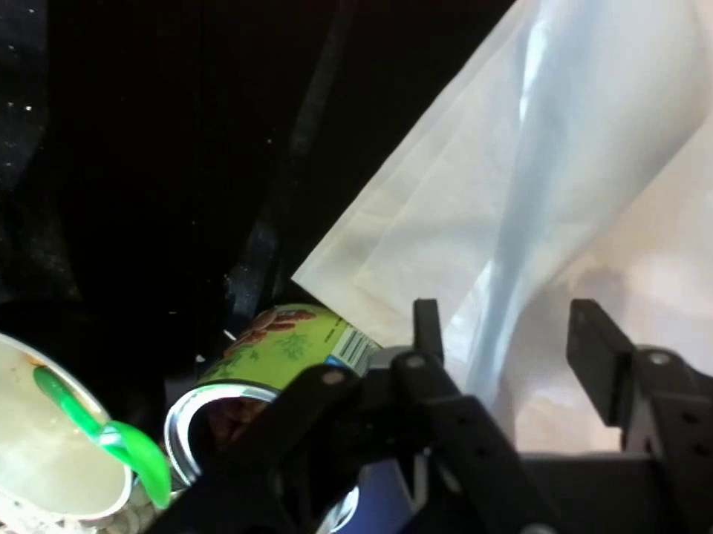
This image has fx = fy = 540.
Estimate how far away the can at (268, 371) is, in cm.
23.0
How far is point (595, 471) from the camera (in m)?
0.09
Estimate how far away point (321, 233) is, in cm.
24.3
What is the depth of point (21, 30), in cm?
23.4
